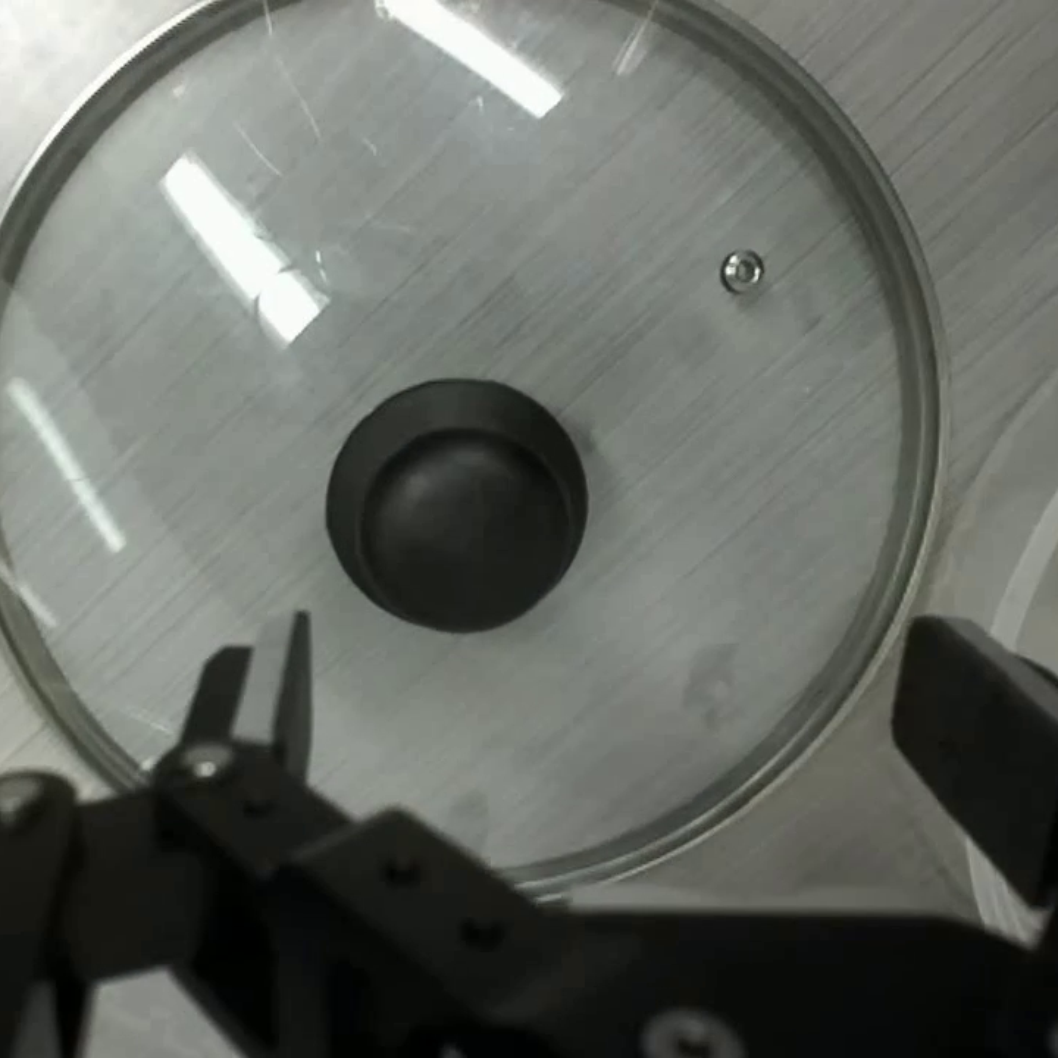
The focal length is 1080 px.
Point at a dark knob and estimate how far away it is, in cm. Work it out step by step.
Location: (459, 479)
Edges: (456, 379), (456, 631)
Size in pixels = 631 - 379 = 252 px
True size ~ 5.4 cm
Depth = focal length * true size / size in pixels = 1080 * 5.4 / 252 = 23.1 cm
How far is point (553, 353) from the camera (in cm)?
27.0
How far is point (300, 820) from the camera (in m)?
0.107
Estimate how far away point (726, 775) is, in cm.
30.2
